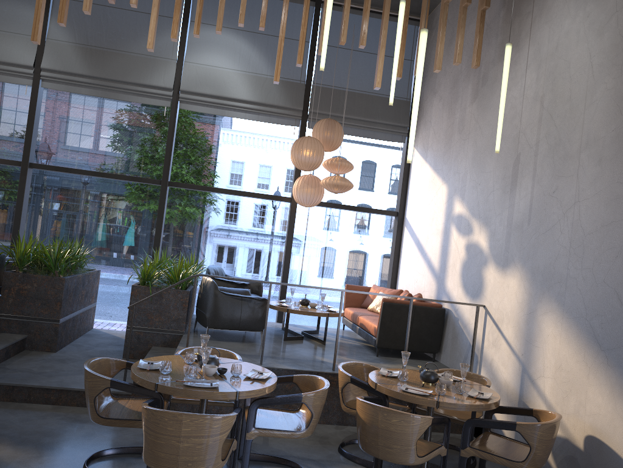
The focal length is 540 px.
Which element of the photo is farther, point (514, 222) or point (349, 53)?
point (349, 53)

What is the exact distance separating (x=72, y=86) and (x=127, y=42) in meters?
1.08

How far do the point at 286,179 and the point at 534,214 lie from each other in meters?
21.3

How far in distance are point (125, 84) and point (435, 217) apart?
516cm

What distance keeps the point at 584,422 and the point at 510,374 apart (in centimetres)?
113

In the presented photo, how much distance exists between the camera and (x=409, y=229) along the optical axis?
8685mm

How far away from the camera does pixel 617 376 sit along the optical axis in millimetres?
3853

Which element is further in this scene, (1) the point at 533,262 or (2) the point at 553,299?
(1) the point at 533,262

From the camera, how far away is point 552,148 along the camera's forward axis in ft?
16.4

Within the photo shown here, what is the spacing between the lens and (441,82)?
8.08 m

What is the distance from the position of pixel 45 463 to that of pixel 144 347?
8.92 ft

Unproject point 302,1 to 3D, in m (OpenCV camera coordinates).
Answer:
(-0.14, -3.81, 8.86)

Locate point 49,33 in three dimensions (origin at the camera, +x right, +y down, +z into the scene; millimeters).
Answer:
(-3999, -3061, 8239)

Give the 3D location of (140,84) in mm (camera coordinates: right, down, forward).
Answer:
(-2652, -2321, 8383)

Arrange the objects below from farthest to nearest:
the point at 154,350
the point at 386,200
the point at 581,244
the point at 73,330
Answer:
the point at 386,200 → the point at 73,330 → the point at 154,350 → the point at 581,244

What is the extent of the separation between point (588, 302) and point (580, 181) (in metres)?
1.02

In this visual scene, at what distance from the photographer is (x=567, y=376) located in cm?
440

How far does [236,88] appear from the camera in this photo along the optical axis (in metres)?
8.63

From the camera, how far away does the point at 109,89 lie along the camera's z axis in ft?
27.4

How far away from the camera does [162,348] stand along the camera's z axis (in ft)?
21.5

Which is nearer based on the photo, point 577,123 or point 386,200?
point 577,123

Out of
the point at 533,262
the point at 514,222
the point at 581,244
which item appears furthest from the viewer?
the point at 514,222

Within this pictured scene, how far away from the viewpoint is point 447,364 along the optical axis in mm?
6667
